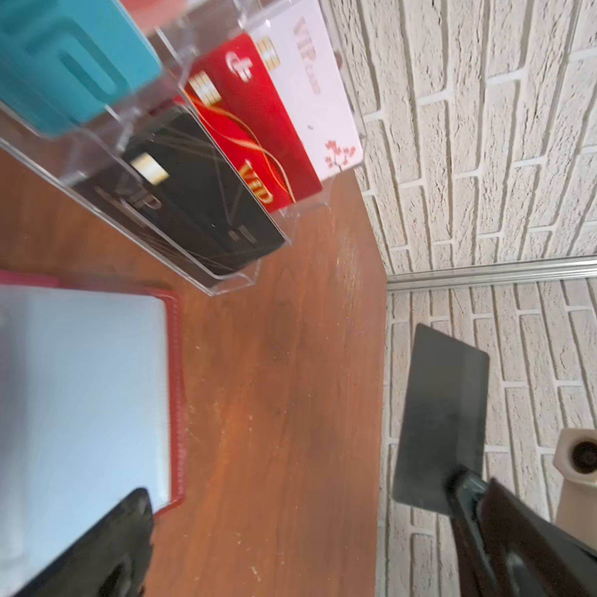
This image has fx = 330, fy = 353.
**How long is the black VIP card at (186, 197), as best you can tell? In cm, please. Answer in a sentence.**
The maximum extent of the black VIP card at (186, 197) is roughly 8.4 centimetres.

**How wide does the black VIP card at (186, 197) measure? In cm, please. Answer in a sentence.**
A gripper closing on the black VIP card at (186, 197) needs an opening of about 5.6 centimetres.

**In this picture, how far from the camera is the black VIP card at (186, 197)? In cm, please. Answer in a sentence.**
The black VIP card at (186, 197) has a depth from the camera of 15.3 centimetres.

